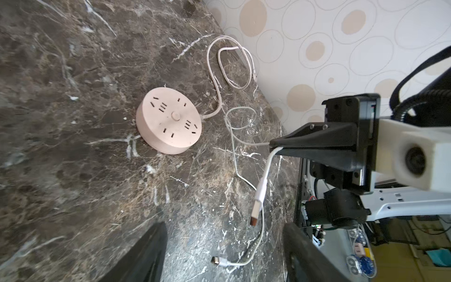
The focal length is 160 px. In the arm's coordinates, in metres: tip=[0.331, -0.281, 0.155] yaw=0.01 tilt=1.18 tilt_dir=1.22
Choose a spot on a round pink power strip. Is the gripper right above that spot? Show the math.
Round pink power strip: pixel (168, 118)
Going straight down, the gripper lands at: (143, 240)
Error right in the picture ≈ -0.014 m, ignoring height (the point only appears right of the landing spot because of the viewpoint)
Error up in the picture ≈ 0.148 m
Picture right, in the arm's axes = (cos(yaw), sin(yaw)) = (cos(0.01), sin(0.01)) = (1.000, 0.010)
Picture up, in the arm's axes = (-sin(yaw), cos(yaw)) = (-0.010, 1.000)
Move = error right × picture right + error up × picture up = -0.014 × (1.000, 0.010) + 0.148 × (-0.010, 1.000) = (-0.015, 0.148) m
New position = tip + move = (0.331, -0.281) + (-0.015, 0.148) = (0.316, -0.133) m
Length of the move = √((-0.015)² + 0.148²) = 0.149 m
Lined up (within 0.02 m)? 0.149 ≥ 0.02, so no
